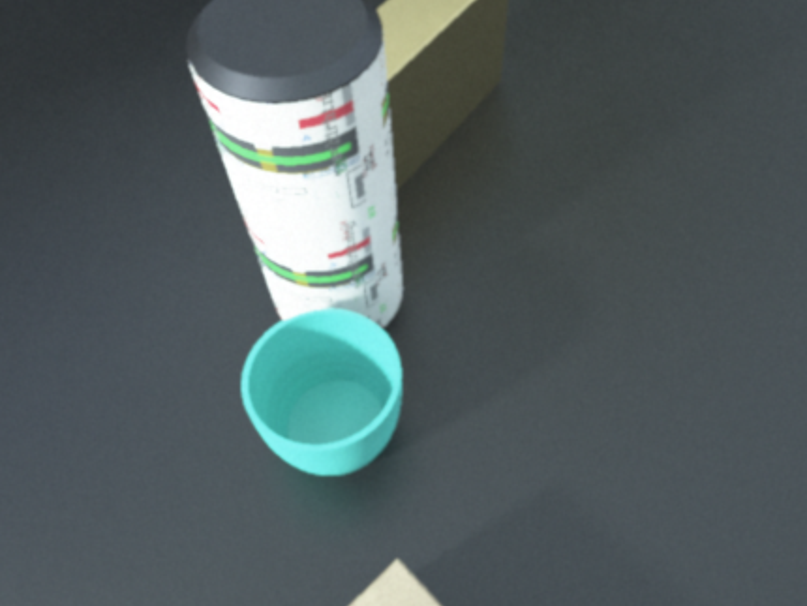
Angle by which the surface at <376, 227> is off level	90°
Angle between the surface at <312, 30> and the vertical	90°
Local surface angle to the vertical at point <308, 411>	90°
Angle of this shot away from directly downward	33°
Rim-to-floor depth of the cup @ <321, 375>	0.04m
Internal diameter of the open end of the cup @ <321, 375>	0.05m
